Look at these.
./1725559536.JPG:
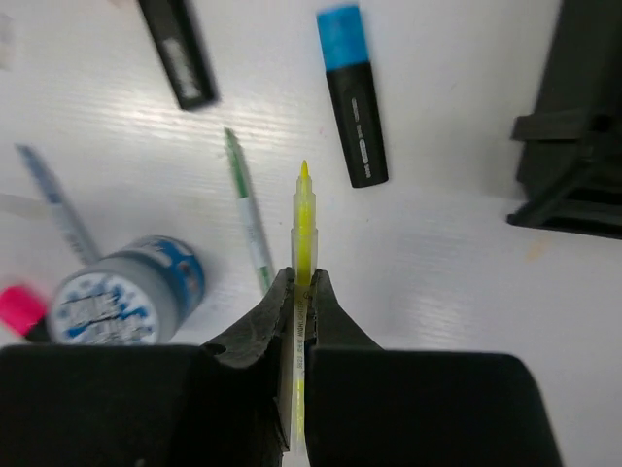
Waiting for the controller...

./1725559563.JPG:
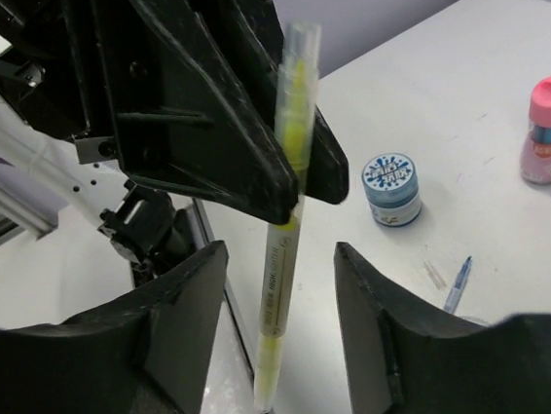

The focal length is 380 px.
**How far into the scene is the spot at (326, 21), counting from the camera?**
roughly 72.7 cm

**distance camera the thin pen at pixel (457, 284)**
roughly 39.9 cm

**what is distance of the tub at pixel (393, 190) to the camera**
roughly 42.8 cm

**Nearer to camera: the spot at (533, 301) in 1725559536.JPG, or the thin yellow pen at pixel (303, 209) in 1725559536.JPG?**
the thin yellow pen at pixel (303, 209) in 1725559536.JPG

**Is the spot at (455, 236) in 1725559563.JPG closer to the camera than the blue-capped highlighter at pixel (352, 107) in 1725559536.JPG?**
no

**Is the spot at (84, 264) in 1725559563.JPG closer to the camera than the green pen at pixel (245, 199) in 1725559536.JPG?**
no

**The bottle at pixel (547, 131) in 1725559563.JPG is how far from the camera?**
roughly 37.5 cm

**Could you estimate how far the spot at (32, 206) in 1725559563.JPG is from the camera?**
roughly 74.8 cm

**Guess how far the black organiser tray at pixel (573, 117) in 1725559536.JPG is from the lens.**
roughly 17.5 cm

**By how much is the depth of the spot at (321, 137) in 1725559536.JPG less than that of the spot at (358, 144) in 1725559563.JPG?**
34.7 cm

